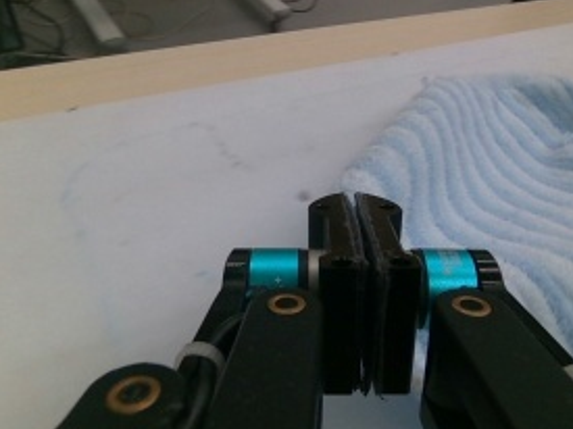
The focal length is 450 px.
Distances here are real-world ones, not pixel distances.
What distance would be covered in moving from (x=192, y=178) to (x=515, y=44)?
271mm

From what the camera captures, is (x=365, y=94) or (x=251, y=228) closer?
(x=251, y=228)

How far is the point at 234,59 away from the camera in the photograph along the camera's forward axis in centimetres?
27.7

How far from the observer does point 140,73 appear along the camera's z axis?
10.13 inches

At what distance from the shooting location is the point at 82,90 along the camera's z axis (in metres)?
0.241

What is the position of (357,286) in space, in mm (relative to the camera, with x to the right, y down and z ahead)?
(13, 13, 81)

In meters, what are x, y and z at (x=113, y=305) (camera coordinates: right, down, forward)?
(-0.060, 0.032, 0.161)

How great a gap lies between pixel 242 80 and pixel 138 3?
157.6 centimetres

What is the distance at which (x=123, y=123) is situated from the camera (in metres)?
0.224

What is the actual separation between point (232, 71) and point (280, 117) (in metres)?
0.052

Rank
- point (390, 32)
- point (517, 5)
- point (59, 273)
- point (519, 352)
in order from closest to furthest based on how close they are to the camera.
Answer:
point (519, 352), point (59, 273), point (390, 32), point (517, 5)

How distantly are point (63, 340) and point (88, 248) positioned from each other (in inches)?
1.45

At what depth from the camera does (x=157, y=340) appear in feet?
0.505

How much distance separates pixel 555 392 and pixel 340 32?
300 millimetres

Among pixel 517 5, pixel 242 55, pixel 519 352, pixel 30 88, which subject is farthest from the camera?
pixel 517 5

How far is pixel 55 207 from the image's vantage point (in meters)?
0.186

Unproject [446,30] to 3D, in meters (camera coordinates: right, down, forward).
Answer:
(0.121, -0.139, 0.333)

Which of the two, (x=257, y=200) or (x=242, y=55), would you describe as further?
(x=242, y=55)

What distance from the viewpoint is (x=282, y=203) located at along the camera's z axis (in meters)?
0.200

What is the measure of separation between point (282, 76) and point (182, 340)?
17.0cm

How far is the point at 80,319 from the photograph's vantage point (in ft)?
0.512

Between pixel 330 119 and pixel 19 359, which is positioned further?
pixel 330 119

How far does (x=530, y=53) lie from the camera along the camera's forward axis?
323mm
